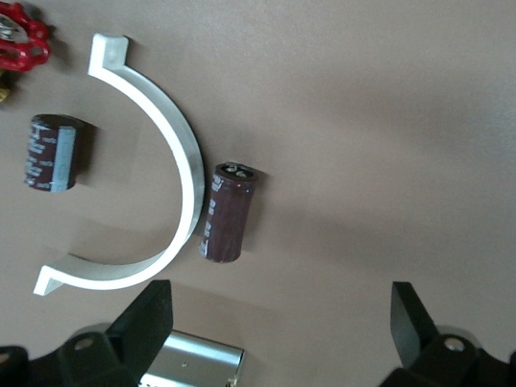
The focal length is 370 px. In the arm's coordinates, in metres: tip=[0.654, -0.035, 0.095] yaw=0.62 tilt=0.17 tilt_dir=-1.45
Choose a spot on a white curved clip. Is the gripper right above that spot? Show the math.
White curved clip: pixel (192, 172)
Spot straight below the gripper: (301, 214)
Gap right in the image ≈ -0.068 m
Gap up in the image ≈ 0.037 m
Image right, in the arm's axes = (cos(yaw), sin(yaw)) = (cos(0.62), sin(0.62)) = (0.814, 0.581)
Image up, in the arm's axes = (-sin(yaw), cos(yaw)) = (-0.581, 0.814)
Move = gap right × image right + gap up × image up = -0.068 × (0.814, 0.581) + 0.037 × (-0.581, 0.814) = (-0.077, -0.009) m
New position = tip + move = (0.654, -0.035) + (-0.077, -0.009) = (0.577, -0.044) m
Distance to move = √((-0.077)² + (-0.009)²) = 0.078 m
Lined up (within 0.02 m)? 0.078 ≥ 0.02, so no
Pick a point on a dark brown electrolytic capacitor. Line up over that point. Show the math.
Dark brown electrolytic capacitor: pixel (229, 211)
Spot straight below the gripper: (301, 214)
Gap right in the image ≈ -0.044 m
Gap up in the image ≈ 0.013 m
Image right, in the arm's axes = (cos(yaw), sin(yaw)) = (cos(0.62), sin(0.62)) = (0.814, 0.581)
Image up, in the arm's axes = (-sin(yaw), cos(yaw)) = (-0.581, 0.814)
Move = gap right × image right + gap up × image up = -0.044 × (0.814, 0.581) + 0.013 × (-0.581, 0.814) = (-0.043, -0.015) m
New position = tip + move = (0.654, -0.035) + (-0.043, -0.015) = (0.611, -0.050) m
Distance to move = √((-0.043)² + (-0.015)²) = 0.046 m
Lined up already (within 0.02 m)? 0.046 ≥ 0.02, so no
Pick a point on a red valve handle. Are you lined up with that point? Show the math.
Red valve handle: pixel (18, 32)
Spot straight below the gripper: (301, 214)
Gap right in the image ≈ -0.166 m
Gap up in the image ≈ 0.127 m
Image right, in the arm's axes = (cos(yaw), sin(yaw)) = (cos(0.62), sin(0.62)) = (0.814, 0.581)
Image up, in the arm's axes = (-sin(yaw), cos(yaw)) = (-0.581, 0.814)
Move = gap right × image right + gap up × image up = -0.166 × (0.814, 0.581) + 0.127 × (-0.581, 0.814) = (-0.209, 0.007) m
New position = tip + move = (0.654, -0.035) + (-0.209, 0.007) = (0.445, -0.028) m
Distance to move = √((-0.209)² + 0.007²) = 0.209 m
Lined up (within 0.02 m)? 0.209 ≥ 0.02, so no
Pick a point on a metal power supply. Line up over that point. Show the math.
Metal power supply: pixel (192, 362)
Spot straight below the gripper: (301, 214)
Gap right in the image ≈ -0.085 m
Gap up in the image ≈ -0.115 m
Image right, in the arm's axes = (cos(yaw), sin(yaw)) = (cos(0.62), sin(0.62)) = (0.814, 0.581)
Image up, in the arm's axes = (-sin(yaw), cos(yaw)) = (-0.581, 0.814)
Move = gap right × image right + gap up × image up = -0.085 × (0.814, 0.581) + (-0.115) × (-0.581, 0.814) = (-0.002, -0.143) m
New position = tip + move = (0.654, -0.035) + (-0.002, -0.143) = (0.652, -0.178) m
Distance to move = √((-0.002)² + (-0.143)²) = 0.143 m
Lined up already (within 0.02 m)? 0.143 ≥ 0.02, so no
